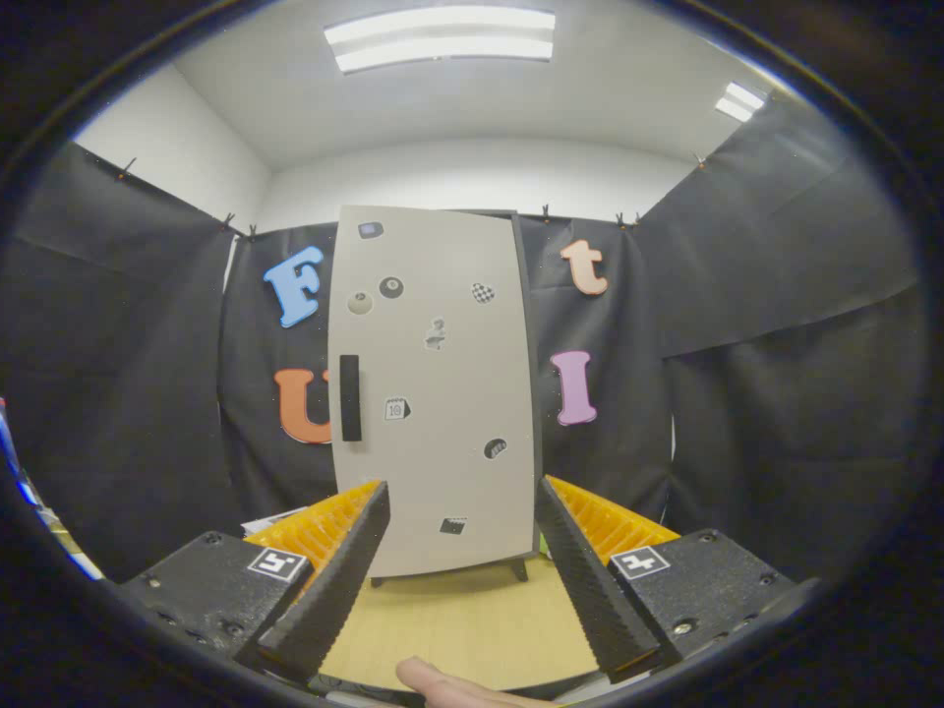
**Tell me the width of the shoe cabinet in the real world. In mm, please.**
327 mm

